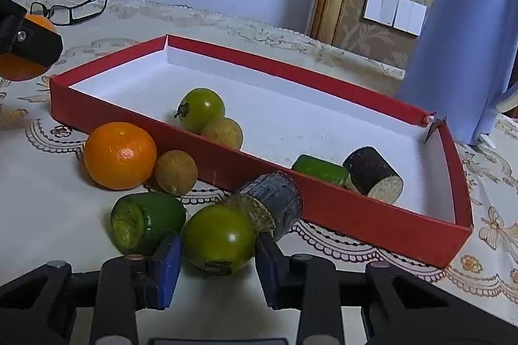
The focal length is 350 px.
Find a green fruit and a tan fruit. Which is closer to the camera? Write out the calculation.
Green fruit: at (217, 237), depth: about 13.4 cm
Tan fruit: at (175, 172), depth: about 20.1 cm
Comparison: 13.4 < 20.1
Closer: green fruit
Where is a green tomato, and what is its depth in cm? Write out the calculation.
Position in the image: (199, 106)
Edges: (181, 121), (218, 96)
Size in pixels = sqrt((218 - 181)^2 + (121 - 96)^2) = 45 px
Real size: about 3.4 cm
Distance = focal length * real size / size in pixels = 350 * 3.4 / 45 = 26.4 cm
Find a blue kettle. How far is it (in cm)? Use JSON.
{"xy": [459, 68], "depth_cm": 33.7}
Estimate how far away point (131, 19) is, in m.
0.58
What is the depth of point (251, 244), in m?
0.14
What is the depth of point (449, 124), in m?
0.36
